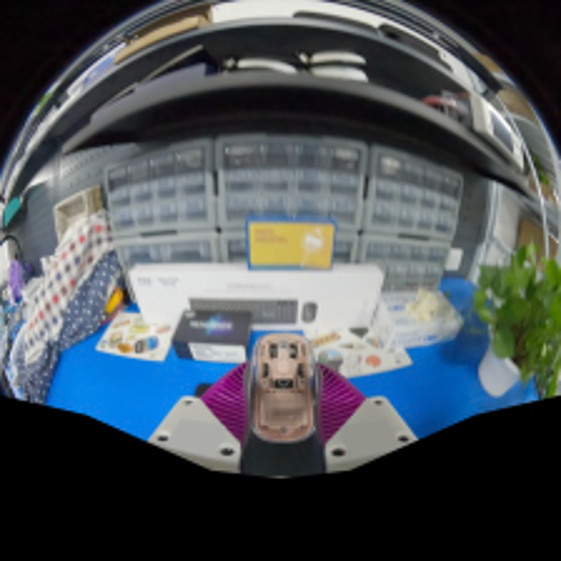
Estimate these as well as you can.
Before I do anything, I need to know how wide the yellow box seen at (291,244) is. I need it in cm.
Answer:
Around 8 cm, I'd say.
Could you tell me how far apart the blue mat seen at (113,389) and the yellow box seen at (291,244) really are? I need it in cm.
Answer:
About 45 cm apart.
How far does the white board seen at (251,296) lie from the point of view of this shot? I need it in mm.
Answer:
The white board seen at (251,296) sits about 424 mm away.
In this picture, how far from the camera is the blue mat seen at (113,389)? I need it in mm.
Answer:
That's 282 mm.
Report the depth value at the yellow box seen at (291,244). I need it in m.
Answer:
Maybe 0.37 m.
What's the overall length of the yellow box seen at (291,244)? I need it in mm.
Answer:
Best guess, 144 mm.
